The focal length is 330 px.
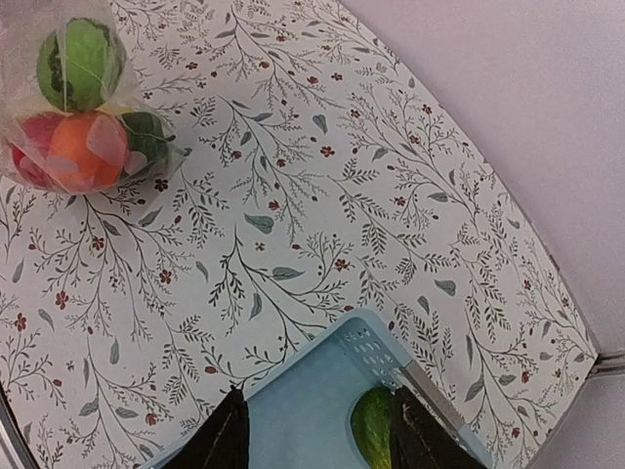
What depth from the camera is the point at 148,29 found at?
1.411ft

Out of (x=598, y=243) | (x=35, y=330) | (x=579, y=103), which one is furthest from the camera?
(x=598, y=243)

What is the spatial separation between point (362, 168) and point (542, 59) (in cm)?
28.3

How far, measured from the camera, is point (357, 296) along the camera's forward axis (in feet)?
1.12

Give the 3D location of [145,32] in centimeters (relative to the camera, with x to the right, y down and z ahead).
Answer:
(-27.3, -32.3, 42.6)

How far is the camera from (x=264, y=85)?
42.2cm

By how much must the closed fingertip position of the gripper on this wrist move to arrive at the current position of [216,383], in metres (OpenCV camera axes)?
(-0.093, 0.090, 0.189)

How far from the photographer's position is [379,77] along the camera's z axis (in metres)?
0.47

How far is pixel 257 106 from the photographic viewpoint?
0.41 meters

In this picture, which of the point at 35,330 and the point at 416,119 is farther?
the point at 416,119

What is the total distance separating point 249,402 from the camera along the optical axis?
0.28 metres

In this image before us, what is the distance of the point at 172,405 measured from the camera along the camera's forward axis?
26.5 centimetres

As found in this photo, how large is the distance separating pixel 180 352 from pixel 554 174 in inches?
20.15

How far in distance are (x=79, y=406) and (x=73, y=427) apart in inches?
0.97

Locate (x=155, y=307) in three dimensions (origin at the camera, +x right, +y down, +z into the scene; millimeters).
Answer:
(-155, 74, 296)

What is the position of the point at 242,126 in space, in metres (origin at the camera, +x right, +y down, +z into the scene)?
(-0.088, -0.130, 0.390)

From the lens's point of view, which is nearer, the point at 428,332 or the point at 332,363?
the point at 332,363

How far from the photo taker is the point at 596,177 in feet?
1.05

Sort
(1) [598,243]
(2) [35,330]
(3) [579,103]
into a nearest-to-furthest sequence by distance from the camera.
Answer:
1. (2) [35,330]
2. (3) [579,103]
3. (1) [598,243]

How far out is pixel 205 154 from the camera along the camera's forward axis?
1.201 ft

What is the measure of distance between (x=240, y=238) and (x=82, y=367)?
217 mm

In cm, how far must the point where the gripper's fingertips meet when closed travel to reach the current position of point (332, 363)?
22.9

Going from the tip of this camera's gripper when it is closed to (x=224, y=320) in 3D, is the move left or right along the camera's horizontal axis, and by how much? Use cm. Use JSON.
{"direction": "left", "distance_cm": 8.8}

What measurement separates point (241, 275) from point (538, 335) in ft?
1.29

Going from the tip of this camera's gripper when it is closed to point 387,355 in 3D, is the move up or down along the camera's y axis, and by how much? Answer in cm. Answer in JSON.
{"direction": "down", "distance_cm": 4.7}

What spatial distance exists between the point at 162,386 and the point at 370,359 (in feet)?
0.65

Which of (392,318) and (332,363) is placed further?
(392,318)
